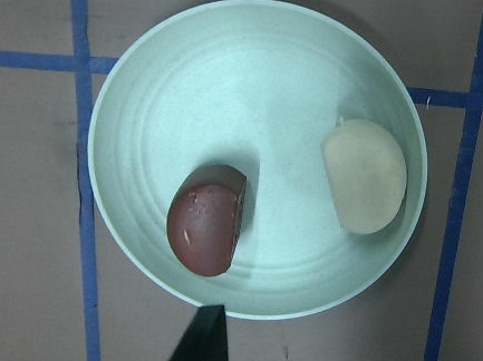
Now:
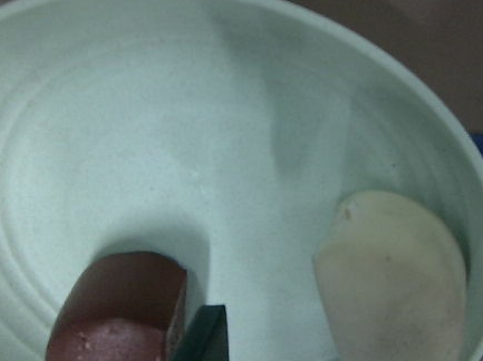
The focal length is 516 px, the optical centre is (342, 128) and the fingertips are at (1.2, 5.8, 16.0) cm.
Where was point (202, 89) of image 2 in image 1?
[262, 64]
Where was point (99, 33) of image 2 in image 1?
[213, 33]
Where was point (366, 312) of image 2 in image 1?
[349, 171]
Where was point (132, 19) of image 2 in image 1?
[231, 24]
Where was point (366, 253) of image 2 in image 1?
[348, 135]
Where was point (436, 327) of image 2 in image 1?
[386, 175]
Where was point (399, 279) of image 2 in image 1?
[366, 148]
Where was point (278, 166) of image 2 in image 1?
[301, 109]
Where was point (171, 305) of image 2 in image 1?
[239, 187]
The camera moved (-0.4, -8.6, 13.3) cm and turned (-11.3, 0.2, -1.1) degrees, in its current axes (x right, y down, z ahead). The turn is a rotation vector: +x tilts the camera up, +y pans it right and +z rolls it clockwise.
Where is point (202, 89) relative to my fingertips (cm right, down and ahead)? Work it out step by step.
Match in image 1: (262, 64)
Lens distortion: small
Corrected for the turn = (262, 64) rotated by (11.3, -0.2, 1.1) degrees = (259, -45)
Parallax in y = -45 - 89 = -134 px
Pixels from centre = -45 - 128 = -173 px
Depth = (focal length * move down - pixels from centre * move ahead) / parallax = (516 * (-8.6) - (-173) * 13.3) / (-134) = (-4437.6 - (-2300.9)) / (-134) = -2136.7 / (-134) = 15.9 cm
Right of the camera = (x - centre x) * depth / focal length = (202 - 342) * 15.9 / 516 = -4.3 cm
Down from the camera = (y - centre y) * depth / focal length = (89 - 128) * 15.9 / 516 = -1.2 cm
From the fingertips = (right, down, depth) - fingertips = (-4.3, -1.2, 15.9) - (1.2, 5.8, 16.0) = (-5.5, -7.0, -0.1) cm
If I closed now, would that point be between the fingertips? no
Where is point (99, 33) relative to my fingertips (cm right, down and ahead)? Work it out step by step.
Match in image 1: (213, 33)
Lens distortion: small
Corrected for the turn = (213, 33) rotated by (11.3, -0.2, 1.1) degrees = (206, -81)
Parallax in y = -81 - 33 = -114 px
Pixels from centre = -81 - 128 = -209 px
Depth = (focal length * move down - pixels from centre * move ahead) / parallax = (516 * (-8.6) - (-209) * 13.3) / (-114) = (-4437.6 - (-2779.7)) / (-114) = -1657.9 / (-114) = 14.5 cm
Right of the camera = (x - centre x) * depth / focal length = (99 - 342) * 14.5 / 516 = -6.8 cm
Down from the camera = (y - centre y) * depth / focal length = (33 - 128) * 14.5 / 516 = -2.7 cm
From the fingertips = (right, down, depth) - fingertips = (-6.8, -2.7, 14.5) - (1.2, 5.8, 16.0) = (-8.0, -8.5, -1.5) cm
If I closed now, would that point be between the fingertips? no
